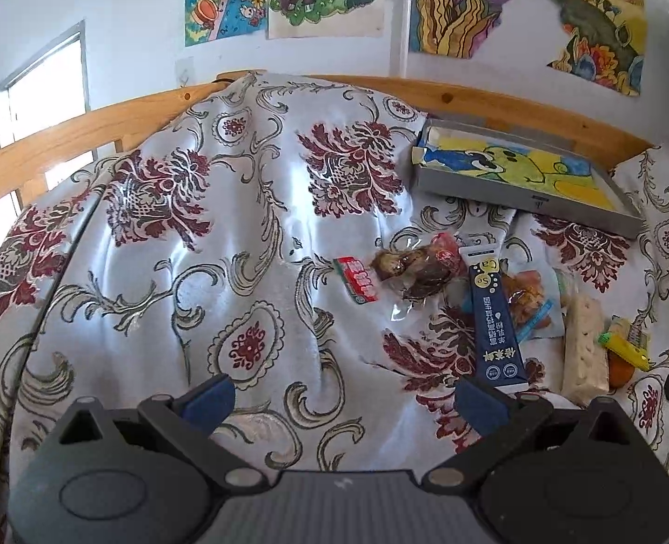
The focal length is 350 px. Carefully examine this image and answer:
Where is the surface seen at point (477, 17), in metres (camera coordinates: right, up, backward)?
(0.277, 0.516, -0.508)

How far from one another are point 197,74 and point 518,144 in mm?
772

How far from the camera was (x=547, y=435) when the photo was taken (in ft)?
0.236

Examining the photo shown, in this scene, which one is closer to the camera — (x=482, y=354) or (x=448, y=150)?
(x=482, y=354)

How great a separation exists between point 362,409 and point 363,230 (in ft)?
0.726

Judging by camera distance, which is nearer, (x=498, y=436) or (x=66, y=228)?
(x=498, y=436)

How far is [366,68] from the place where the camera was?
0.636m

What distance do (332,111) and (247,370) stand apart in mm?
390

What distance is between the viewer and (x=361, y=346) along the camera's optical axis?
27.9 cm

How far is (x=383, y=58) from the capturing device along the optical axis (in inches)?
24.24

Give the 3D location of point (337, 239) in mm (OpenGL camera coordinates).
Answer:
(3, 36, -381)

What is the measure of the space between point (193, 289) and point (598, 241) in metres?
0.481

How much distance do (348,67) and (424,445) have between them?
71.0cm

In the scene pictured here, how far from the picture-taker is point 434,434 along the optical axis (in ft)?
0.662

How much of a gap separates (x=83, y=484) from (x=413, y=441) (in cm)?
19.7

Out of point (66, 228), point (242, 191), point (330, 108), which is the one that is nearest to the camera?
point (66, 228)

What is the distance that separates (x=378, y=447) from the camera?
196 mm

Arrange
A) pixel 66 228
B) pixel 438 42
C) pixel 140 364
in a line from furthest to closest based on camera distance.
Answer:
pixel 438 42, pixel 66 228, pixel 140 364

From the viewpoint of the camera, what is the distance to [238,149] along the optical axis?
42.7 cm

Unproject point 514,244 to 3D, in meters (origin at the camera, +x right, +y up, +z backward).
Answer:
(0.215, 0.036, -0.374)

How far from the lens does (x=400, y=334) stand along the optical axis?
31.2 centimetres

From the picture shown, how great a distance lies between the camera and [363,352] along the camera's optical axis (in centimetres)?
27.5

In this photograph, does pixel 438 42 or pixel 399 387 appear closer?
pixel 399 387
